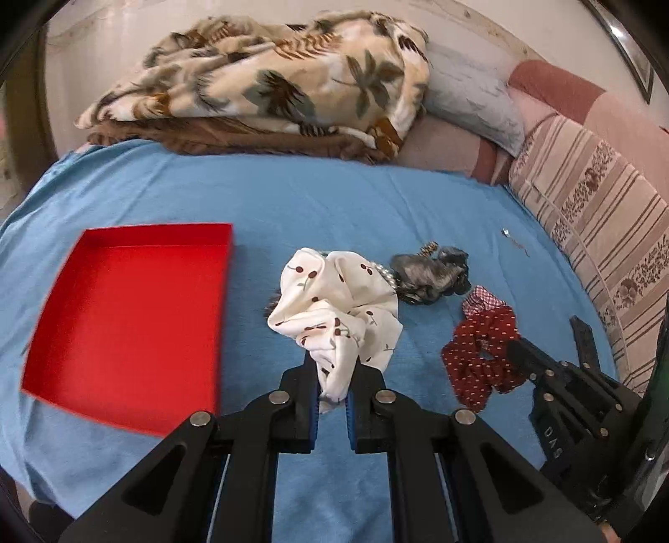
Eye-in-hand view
The depth of the spot at (361, 68) is 38 cm.
From the spot at (361, 68) to the spot at (217, 399) it is 58 cm.
The camera is separated from the spot at (389, 384) by 23 cm.
Comparing how far the spot at (371, 113) and the spot at (217, 399) are from the camera, the farther is the spot at (371, 113).
Along the camera's viewing axis, the spot at (335, 464) is 17 cm out.
